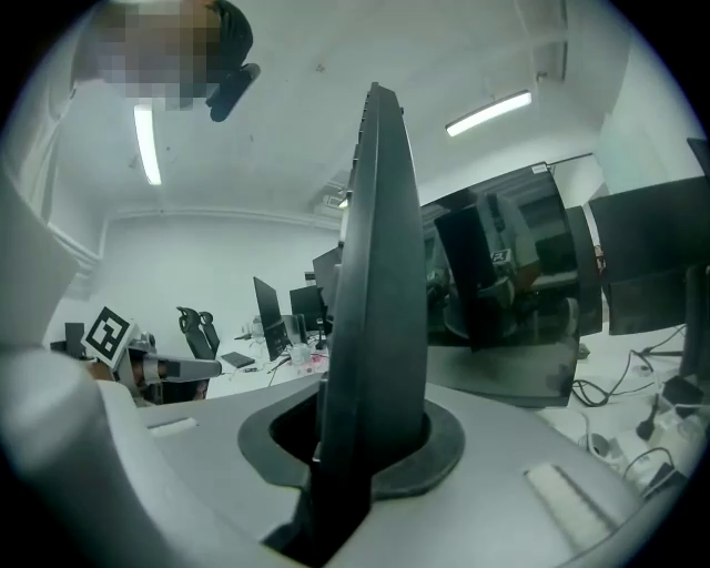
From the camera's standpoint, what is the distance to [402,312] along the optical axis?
0.063 metres

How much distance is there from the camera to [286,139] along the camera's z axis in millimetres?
1881

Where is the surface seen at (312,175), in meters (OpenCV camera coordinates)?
(-0.777, -2.108, 2.742)

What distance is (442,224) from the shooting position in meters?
0.254

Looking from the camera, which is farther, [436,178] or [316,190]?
[316,190]

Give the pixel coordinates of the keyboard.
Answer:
[377,277]

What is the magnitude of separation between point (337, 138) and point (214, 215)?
2.461 m

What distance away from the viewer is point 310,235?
374.0 centimetres

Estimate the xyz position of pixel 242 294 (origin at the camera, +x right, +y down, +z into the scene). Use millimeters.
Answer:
(-1952, 102, 2628)

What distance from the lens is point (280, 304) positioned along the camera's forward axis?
305.6 cm

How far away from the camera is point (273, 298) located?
967 millimetres

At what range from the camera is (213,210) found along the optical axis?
7.363 feet

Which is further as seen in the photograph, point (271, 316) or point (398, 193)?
point (271, 316)

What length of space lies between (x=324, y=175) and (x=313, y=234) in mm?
1375

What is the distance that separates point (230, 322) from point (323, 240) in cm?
269.1

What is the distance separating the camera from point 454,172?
2.170m

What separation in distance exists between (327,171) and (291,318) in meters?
2.886

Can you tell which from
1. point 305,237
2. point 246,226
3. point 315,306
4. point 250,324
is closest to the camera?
point 315,306
